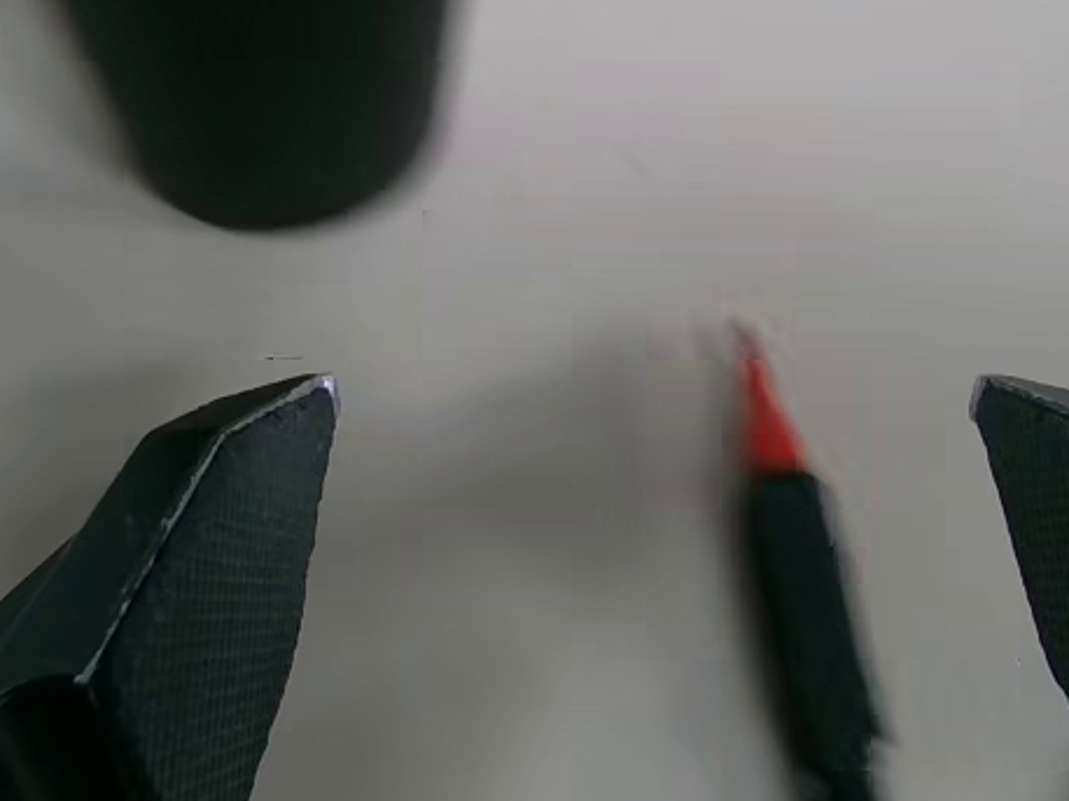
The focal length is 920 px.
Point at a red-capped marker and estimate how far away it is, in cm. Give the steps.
Position in the image: (804, 577)
Opposite edges: (755, 618), (849, 596)
Apparent size = √((849 − 755)² + (618 − 596)²) = 97 px
True size ≈ 1.4 cm
Depth = focal length × true size / apparent size = 920 × 1.4 / 97 = 13.3 cm
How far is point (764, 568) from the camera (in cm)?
14.1
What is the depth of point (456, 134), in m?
0.18
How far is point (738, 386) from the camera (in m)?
0.16
